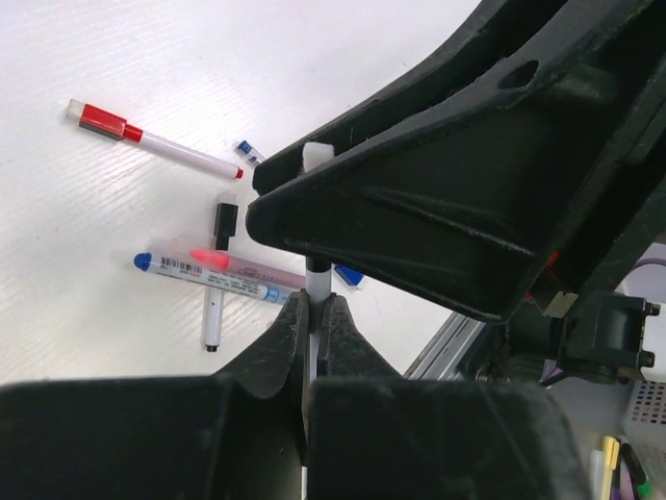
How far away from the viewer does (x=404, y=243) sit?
0.115 m

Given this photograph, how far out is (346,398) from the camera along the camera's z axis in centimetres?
3.3

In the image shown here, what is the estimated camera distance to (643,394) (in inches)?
26.41

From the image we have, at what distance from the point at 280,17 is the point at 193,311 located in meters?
0.241

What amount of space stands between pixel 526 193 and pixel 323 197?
0.053 meters

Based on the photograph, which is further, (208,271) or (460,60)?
(208,271)

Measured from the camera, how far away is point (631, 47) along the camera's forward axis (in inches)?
3.21

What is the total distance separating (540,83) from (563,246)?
53 mm

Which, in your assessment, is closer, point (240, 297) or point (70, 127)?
point (70, 127)

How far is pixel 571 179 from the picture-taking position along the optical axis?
96mm

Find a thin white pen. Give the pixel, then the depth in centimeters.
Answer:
[318, 276], 13.4 centimeters

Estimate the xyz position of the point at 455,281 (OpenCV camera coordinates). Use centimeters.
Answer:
(3.5, 0.8, 11.8)

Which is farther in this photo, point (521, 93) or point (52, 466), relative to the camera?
point (521, 93)

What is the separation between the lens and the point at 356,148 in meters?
0.108

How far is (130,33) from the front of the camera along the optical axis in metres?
0.261

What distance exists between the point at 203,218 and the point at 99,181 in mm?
67

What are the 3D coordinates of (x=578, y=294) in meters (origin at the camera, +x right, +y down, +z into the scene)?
(0.067, 0.011, 0.113)

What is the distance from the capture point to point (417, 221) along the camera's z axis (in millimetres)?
111
